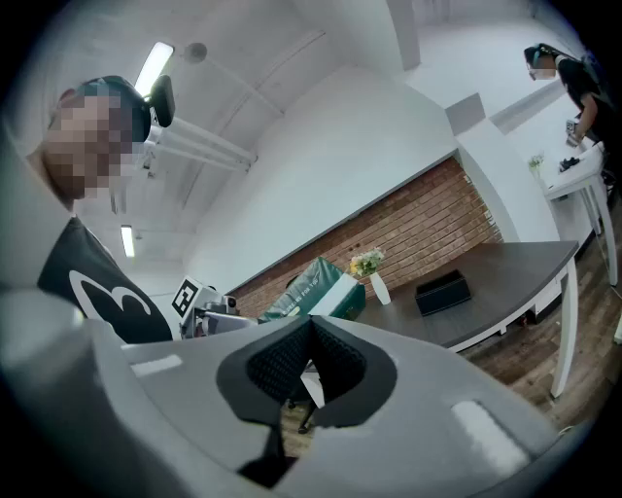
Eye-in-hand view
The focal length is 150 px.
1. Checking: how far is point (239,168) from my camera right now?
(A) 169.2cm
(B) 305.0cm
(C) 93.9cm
(A) 169.2cm
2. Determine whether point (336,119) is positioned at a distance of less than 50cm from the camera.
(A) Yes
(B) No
(B) No
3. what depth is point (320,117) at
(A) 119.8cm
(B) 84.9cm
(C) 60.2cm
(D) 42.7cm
(A) 119.8cm
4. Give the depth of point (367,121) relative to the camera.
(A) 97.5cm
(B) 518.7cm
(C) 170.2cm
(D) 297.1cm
(A) 97.5cm
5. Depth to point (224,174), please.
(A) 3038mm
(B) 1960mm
(B) 1960mm
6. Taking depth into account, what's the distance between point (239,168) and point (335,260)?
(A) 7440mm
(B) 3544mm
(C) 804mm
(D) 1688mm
(D) 1688mm
